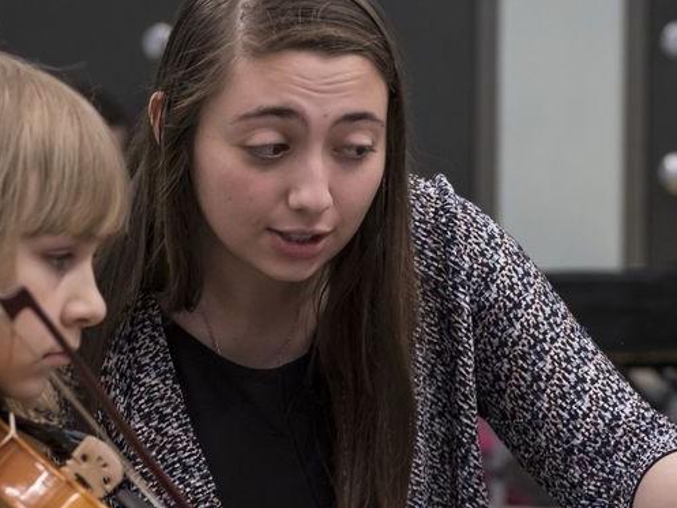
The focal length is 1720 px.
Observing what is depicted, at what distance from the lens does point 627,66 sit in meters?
4.53

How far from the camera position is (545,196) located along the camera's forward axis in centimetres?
459

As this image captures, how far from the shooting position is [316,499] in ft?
4.87

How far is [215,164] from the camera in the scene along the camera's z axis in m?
1.39

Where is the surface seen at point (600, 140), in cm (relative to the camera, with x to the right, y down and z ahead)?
(69, -30, 455)

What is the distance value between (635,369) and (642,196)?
2.13 ft

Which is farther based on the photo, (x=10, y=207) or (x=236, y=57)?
(x=236, y=57)

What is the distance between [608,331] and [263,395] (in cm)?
207

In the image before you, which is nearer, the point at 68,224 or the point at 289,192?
the point at 68,224

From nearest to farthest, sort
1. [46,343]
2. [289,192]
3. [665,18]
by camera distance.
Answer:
[46,343] < [289,192] < [665,18]

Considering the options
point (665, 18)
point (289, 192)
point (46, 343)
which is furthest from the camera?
point (665, 18)

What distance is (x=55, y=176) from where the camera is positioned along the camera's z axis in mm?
1086

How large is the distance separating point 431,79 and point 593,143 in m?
0.47

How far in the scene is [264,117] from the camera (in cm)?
136

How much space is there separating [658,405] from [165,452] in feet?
8.99

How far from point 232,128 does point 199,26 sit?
0.11 metres

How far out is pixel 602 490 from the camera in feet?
4.68

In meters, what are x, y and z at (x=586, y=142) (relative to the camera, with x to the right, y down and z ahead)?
(0.66, -0.30, 4.56)

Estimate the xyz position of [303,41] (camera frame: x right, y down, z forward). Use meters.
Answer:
(-0.03, -0.17, 1.38)

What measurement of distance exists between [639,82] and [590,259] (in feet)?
1.58

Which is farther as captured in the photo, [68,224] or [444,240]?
[444,240]

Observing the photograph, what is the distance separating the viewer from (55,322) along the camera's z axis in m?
1.04

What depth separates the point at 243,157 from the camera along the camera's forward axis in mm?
1374
